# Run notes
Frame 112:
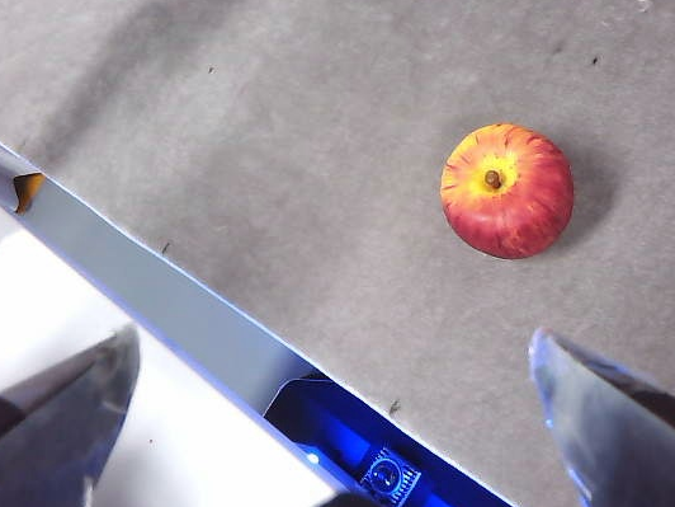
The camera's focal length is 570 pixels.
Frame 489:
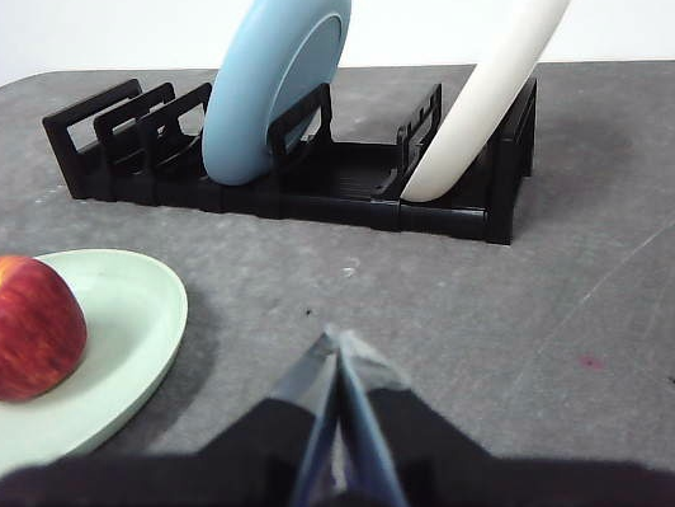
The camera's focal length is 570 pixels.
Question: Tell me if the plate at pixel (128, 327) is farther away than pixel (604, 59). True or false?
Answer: False.

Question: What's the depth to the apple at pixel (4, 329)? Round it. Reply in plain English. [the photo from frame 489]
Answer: The z-distance from the camera to the apple at pixel (4, 329) is 28 centimetres.

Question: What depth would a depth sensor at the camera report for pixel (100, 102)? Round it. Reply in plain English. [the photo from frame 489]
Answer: The distance between the lens and pixel (100, 102) is 53 centimetres.

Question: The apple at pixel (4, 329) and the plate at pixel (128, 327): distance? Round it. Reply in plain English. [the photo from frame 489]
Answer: The apple at pixel (4, 329) and the plate at pixel (128, 327) are 9 centimetres apart.

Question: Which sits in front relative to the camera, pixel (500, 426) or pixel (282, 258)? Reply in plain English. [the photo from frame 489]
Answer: From the camera's viewpoint, the closer of pixel (500, 426) and pixel (282, 258) is pixel (500, 426).

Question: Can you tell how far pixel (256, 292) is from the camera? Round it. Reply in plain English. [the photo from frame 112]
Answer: The distance between the camera and pixel (256, 292) comes out to 41 centimetres.

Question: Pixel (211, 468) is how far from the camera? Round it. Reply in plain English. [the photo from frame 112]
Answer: Pixel (211, 468) appears at a camera distance of 38 centimetres.

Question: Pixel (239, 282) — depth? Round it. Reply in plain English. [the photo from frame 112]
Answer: From the lens, pixel (239, 282) is about 41 centimetres away.

